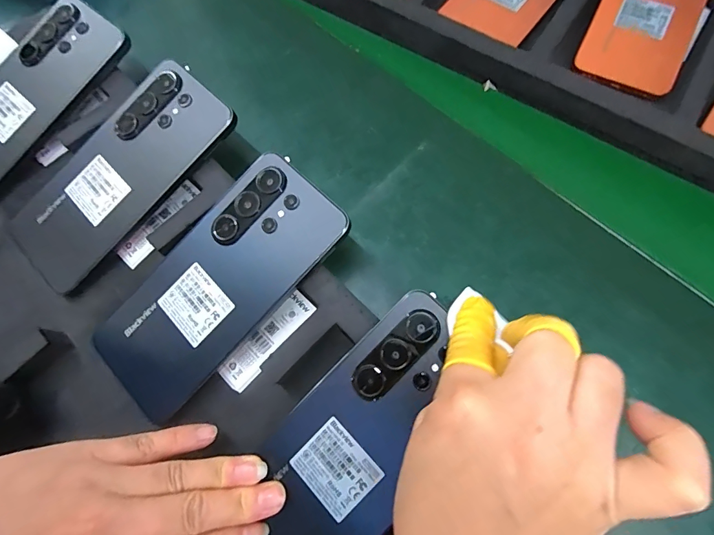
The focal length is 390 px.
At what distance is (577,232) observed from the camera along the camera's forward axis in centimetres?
27.1

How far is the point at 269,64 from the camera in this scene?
0.326m

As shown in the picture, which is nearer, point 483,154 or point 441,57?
point 483,154

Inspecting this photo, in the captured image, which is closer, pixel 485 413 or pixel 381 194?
pixel 485 413

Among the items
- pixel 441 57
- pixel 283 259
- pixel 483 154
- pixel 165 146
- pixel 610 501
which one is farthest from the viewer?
pixel 441 57

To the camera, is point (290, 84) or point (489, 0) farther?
point (489, 0)

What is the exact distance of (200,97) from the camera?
270 mm

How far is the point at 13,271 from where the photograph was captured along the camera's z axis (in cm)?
27.2

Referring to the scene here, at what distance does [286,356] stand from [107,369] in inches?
4.75

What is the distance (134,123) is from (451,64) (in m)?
0.256

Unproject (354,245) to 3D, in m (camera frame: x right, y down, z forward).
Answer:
(-0.002, -0.016, 0.281)

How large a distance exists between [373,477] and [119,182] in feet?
0.813

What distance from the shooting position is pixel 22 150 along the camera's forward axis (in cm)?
29.2

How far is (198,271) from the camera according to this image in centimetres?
24.2

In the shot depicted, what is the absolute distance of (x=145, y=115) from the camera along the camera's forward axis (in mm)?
271

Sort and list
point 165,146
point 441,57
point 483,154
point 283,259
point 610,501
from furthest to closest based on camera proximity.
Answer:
point 441,57, point 483,154, point 165,146, point 283,259, point 610,501

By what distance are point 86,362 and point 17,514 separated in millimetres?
104

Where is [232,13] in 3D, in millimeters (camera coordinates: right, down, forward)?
(-108, -221, 341)

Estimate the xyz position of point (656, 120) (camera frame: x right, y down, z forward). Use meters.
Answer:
(0.221, -0.109, 0.289)

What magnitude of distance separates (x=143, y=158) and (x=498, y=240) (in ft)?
0.822

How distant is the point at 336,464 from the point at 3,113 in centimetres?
34.8

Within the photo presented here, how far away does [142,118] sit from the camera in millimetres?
272

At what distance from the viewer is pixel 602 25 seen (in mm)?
331
